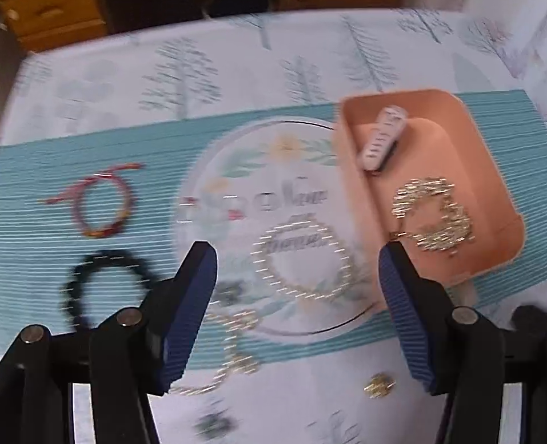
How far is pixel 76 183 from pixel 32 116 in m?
0.130

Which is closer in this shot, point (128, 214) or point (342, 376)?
point (342, 376)

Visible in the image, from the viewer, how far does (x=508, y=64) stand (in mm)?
505

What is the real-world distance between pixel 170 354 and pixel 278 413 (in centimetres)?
19.5

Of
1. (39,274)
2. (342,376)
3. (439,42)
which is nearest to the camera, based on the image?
(342,376)

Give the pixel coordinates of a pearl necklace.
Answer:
[228,366]

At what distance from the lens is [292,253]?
28.2 centimetres

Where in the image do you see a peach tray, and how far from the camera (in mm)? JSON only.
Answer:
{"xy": [486, 161], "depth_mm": 269}

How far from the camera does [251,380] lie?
24.7 centimetres

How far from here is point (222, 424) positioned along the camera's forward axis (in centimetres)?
23.4

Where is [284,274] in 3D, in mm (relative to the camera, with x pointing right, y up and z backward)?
(9, -42, -277)

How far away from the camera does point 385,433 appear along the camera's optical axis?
0.749 ft

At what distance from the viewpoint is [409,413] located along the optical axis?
0.233 meters

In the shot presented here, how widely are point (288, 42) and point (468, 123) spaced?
0.729 ft

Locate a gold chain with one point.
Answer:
(434, 210)

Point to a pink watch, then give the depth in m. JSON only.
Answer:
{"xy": [384, 136], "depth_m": 0.260}

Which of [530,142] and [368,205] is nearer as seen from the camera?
[368,205]

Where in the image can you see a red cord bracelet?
(103, 205)

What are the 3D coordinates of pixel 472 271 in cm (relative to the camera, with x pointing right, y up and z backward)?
(16.8, -5.0, -26.7)

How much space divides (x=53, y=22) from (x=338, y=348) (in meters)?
1.041

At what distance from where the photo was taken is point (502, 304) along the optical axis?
25.9 cm

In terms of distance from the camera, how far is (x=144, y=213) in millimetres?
294

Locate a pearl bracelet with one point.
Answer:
(303,267)
